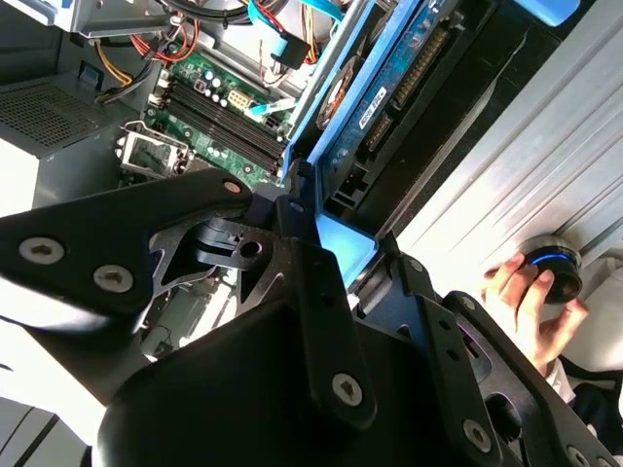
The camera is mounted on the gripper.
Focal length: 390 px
Q1. Does the spot at pixel (x=429, y=357) appear closer to the camera than the spot at pixel (x=305, y=172) in this picture? True or false?
A1. true

Q2. Estimate the camera's range to the spot at pixel (x=319, y=189). Reply in plain English.
A2. 14.5 cm or so.

Q3. Measured from the camera, is the disk at (x=343, y=246) farther than the spot at pixel (x=196, y=141)? True or false?
A3. false

Q4. The spot at pixel (x=544, y=368) and the spot at pixel (x=583, y=376): which of them is farther from the lens? Reply in plain English.
A4. The spot at pixel (x=583, y=376) is further.

